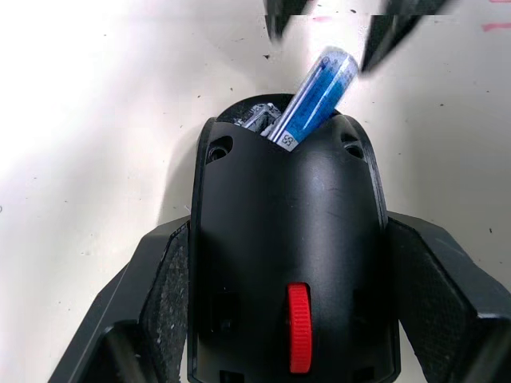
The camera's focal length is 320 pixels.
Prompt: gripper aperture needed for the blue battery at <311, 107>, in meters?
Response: 0.014

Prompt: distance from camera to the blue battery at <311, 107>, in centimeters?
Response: 10.5

